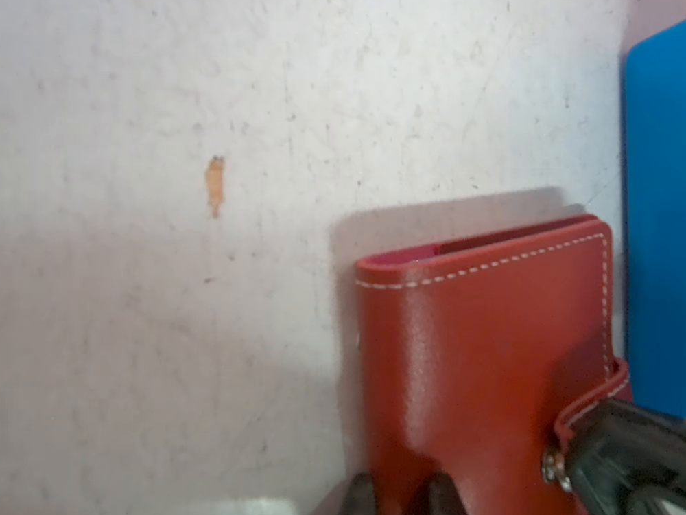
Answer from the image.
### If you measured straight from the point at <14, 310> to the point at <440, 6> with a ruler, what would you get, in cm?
9.5 centimetres.

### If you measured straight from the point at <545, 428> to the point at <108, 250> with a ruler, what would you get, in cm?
9.7 centimetres.

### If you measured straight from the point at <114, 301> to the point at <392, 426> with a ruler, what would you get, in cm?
5.2 centimetres.

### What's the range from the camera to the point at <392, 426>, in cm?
8.9 centimetres.

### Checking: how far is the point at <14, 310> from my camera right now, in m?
0.072 metres.

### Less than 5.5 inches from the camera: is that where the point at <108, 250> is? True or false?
True.

